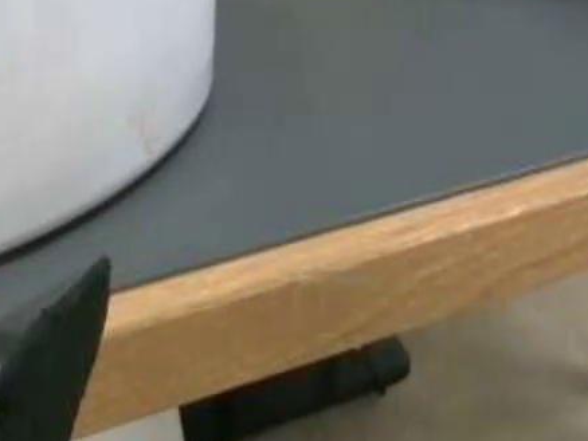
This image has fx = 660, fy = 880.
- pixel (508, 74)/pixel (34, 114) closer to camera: pixel (34, 114)
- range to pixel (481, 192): 19.5 cm
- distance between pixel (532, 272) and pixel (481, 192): 2.5 cm
